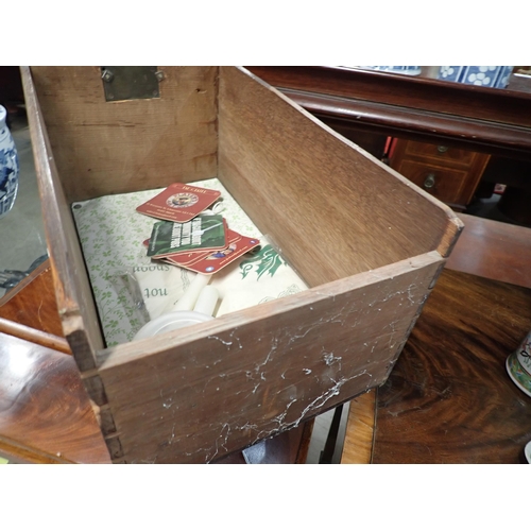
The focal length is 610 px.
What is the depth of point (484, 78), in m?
0.86
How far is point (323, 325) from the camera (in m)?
0.45
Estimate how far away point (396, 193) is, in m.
0.51
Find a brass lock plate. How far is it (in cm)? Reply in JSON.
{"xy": [131, 83], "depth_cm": 71.7}
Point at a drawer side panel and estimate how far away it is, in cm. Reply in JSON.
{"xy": [261, 367], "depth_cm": 45.0}
